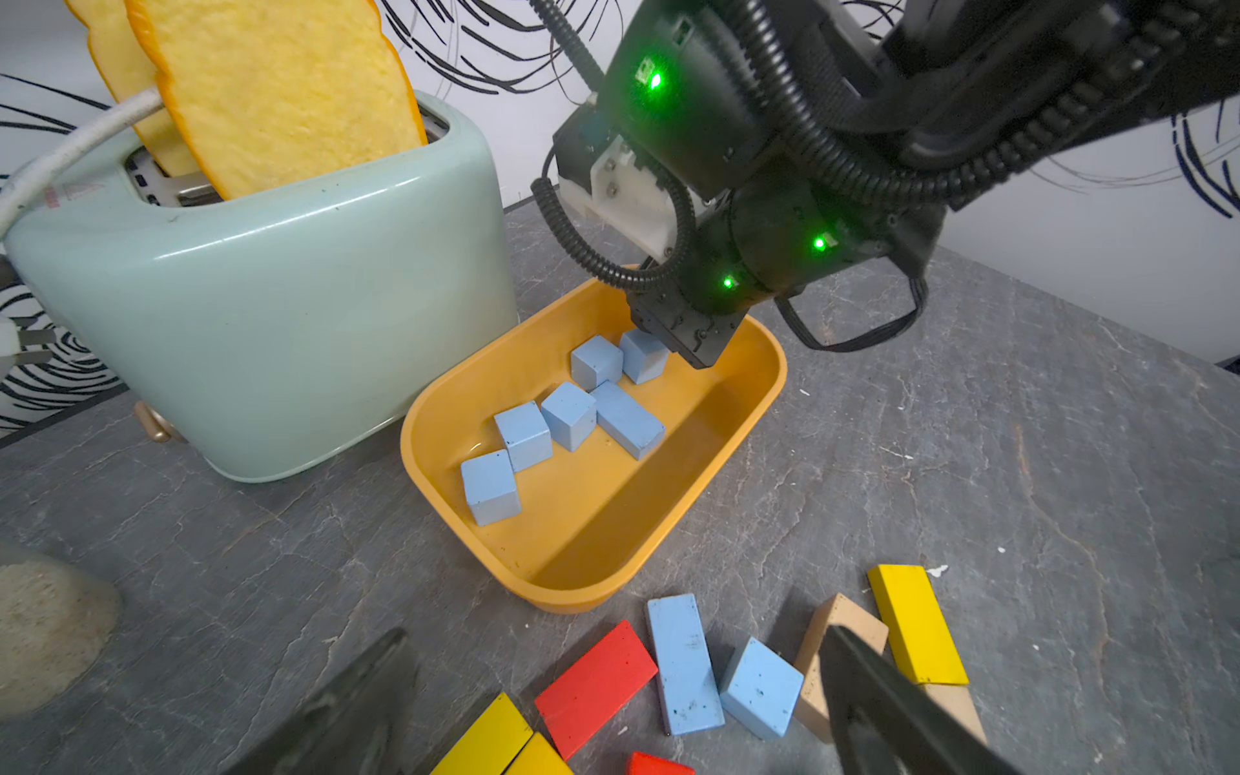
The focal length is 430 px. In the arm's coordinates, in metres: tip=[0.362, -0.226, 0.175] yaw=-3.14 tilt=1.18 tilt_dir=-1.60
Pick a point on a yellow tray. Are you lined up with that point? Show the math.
Yellow tray: pixel (604, 504)
Spot straight below the gripper: (593, 718)
Offset right in the image ≈ 0.003 m
Offset up in the image ≈ 0.114 m
Image right, in the arm's axes = (cos(yaw), sin(yaw)) = (cos(-3.14), sin(-3.14)) = (-1.000, -0.002)
Image up, in the arm's axes = (-sin(yaw), cos(yaw)) = (0.002, -1.000)
Move = offset right × image right + offset up × image up = 0.003 × (-1.000, -0.002) + 0.114 × (0.002, -1.000) = (-0.003, -0.114) m
Goal = tip + move = (0.362, -0.226) + (-0.003, -0.114) = (0.359, -0.340) m
Length of the move = √((-0.003)² + (-0.114)²) = 0.114 m
Lined up (within 0.02 m)? 0.114 ≥ 0.02, so no
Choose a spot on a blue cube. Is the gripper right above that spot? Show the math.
Blue cube: pixel (488, 477)
Spot straight below the gripper: (593, 718)
Offset right in the image ≈ -0.070 m
Offset up in the image ≈ 0.113 m
Image right, in the arm's axes = (cos(yaw), sin(yaw)) = (cos(-3.14), sin(-3.14)) = (-1.000, -0.002)
Image up, in the arm's axes = (-sin(yaw), cos(yaw)) = (0.002, -1.000)
Move = offset right × image right + offset up × image up = -0.070 × (-1.000, -0.002) + 0.113 × (0.002, -1.000) = (0.070, -0.113) m
Goal = tip + move = (0.362, -0.226) + (0.070, -0.113) = (0.432, -0.339) m
Length of the move = √(0.070² + (-0.113)²) = 0.133 m
Lined up (within 0.02 m)? 0.133 ≥ 0.02, so no
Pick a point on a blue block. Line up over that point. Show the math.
Blue block: pixel (686, 676)
Spot straight below the gripper: (593, 718)
Offset right in the image ≈ 0.048 m
Offset up in the image ≈ 0.018 m
Image right, in the arm's axes = (cos(yaw), sin(yaw)) = (cos(-3.14), sin(-3.14)) = (-1.000, -0.002)
Image up, in the arm's axes = (-sin(yaw), cos(yaw)) = (0.002, -1.000)
Move = offset right × image right + offset up × image up = 0.048 × (-1.000, -0.002) + 0.018 × (0.002, -1.000) = (-0.048, -0.018) m
Goal = tip + move = (0.362, -0.226) + (-0.048, -0.018) = (0.314, -0.244) m
Length of the move = √((-0.048)² + (-0.018)²) = 0.051 m
Lined up to begin with (within 0.02 m)? 0.051 ≥ 0.02, so no
